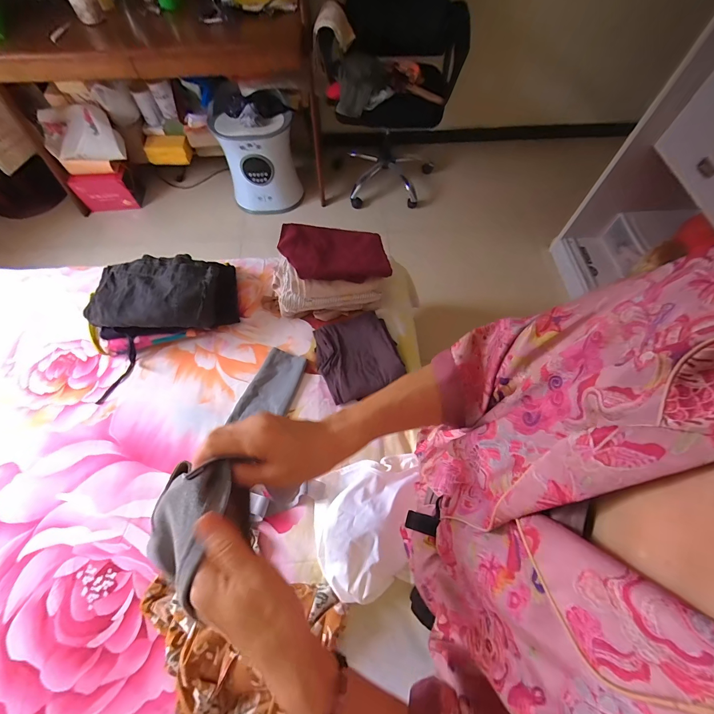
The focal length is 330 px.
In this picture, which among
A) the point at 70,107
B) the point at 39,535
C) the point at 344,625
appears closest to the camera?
the point at 344,625

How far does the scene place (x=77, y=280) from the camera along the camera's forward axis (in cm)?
100.9

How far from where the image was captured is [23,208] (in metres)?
1.817

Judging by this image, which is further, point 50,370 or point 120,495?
point 50,370

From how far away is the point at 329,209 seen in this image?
1.935 meters

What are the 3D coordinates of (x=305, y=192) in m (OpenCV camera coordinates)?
(-0.296, -0.940, 1.885)

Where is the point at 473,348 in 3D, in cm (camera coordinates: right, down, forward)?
(13.3, -0.9, 37.5)

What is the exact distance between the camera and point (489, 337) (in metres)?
0.370

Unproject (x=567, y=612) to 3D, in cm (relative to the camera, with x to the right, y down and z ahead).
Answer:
(11.8, 14.3, 18.5)

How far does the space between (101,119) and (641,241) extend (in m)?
2.659

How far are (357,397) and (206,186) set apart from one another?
173.2cm

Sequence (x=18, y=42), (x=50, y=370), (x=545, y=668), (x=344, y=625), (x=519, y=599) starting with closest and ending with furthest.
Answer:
(x=545, y=668) < (x=519, y=599) < (x=344, y=625) < (x=50, y=370) < (x=18, y=42)

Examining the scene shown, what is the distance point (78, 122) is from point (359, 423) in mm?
2194

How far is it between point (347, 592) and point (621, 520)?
0.582 meters

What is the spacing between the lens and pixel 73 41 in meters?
1.297

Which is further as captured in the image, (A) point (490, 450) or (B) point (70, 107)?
(B) point (70, 107)

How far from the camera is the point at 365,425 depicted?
0.322 m

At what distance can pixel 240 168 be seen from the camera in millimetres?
1635

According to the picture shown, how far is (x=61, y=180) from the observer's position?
5.610 feet

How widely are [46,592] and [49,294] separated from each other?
812mm

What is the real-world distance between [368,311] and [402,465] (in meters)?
0.431

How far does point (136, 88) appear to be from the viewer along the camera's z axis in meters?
1.642
